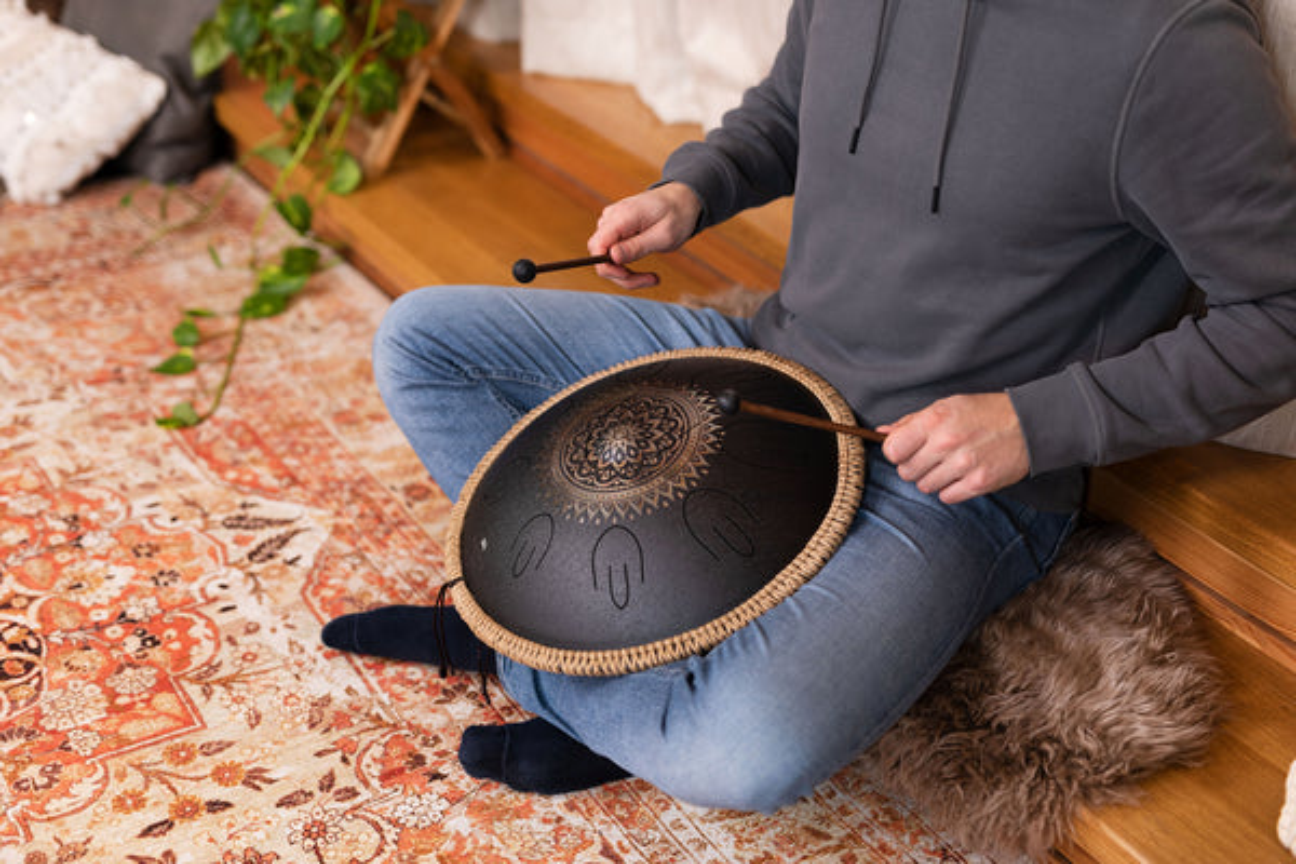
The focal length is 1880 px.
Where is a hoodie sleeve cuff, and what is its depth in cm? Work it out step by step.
Pixel: (1057, 422)
Endpoints: (1046, 379), (1070, 467)
Apparent size = √((1070 - 1046)² + (467 - 379)²) = 91 px
Physical size ≈ 8.1 cm
Distance from the camera = focal length · physical size / apparent size = 1880 · 8.1 / 91 = 167.3 cm
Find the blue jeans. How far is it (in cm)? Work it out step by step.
Pixel: (789, 649)
Endpoints: (387, 318), (912, 700)
Apparent size = √((912 - 387)² + (700 - 318)²) = 649 px
Physical size ≈ 60.6 cm
Distance from the camera = focal length · physical size / apparent size = 1880 · 60.6 / 649 = 175.5 cm
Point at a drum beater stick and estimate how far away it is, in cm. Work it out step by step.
Pixel: (791, 417)
Endpoints: (716, 398), (884, 439)
Apparent size = √((884 - 716)² + (439 - 398)²) = 173 px
Physical size ≈ 14.9 cm
Distance from the camera = focal length · physical size / apparent size = 1880 · 14.9 / 173 = 161.9 cm
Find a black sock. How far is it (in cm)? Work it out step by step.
Pixel: (409, 636)
Endpoints: (325, 625), (493, 653)
Apparent size = √((493 - 325)² + (653 - 625)²) = 170 px
Physical size ≈ 18.6 cm
Distance from the camera = focal length · physical size / apparent size = 1880 · 18.6 / 170 = 205.7 cm
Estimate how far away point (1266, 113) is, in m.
1.57
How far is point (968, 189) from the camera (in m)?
1.71
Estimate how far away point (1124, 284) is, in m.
1.74
